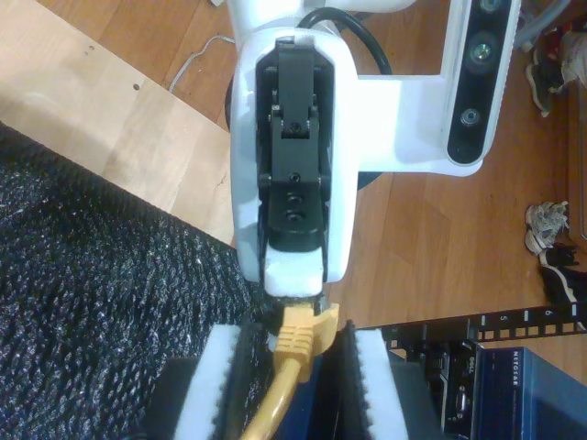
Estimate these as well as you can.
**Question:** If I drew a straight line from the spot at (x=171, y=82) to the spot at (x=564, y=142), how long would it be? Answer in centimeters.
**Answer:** About 240.4 centimeters

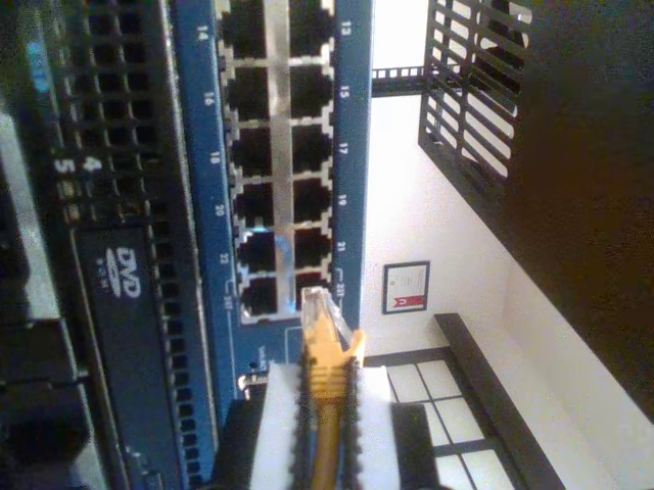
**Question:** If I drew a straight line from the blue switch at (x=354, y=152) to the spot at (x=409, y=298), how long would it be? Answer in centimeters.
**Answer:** About 346.7 centimeters

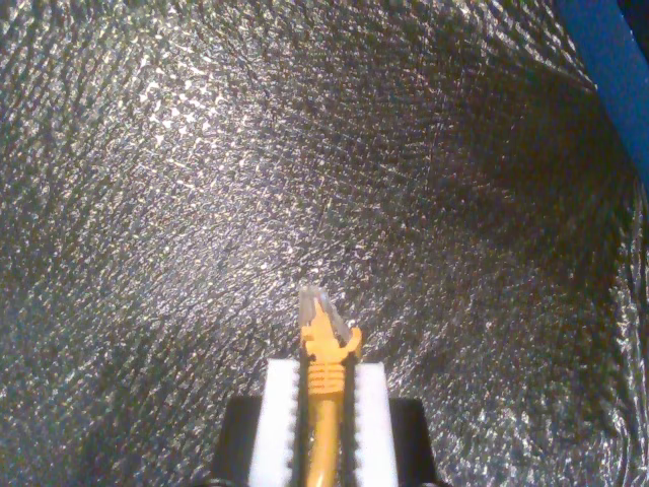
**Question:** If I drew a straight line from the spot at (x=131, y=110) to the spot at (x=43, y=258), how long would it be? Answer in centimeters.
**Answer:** About 9.1 centimeters

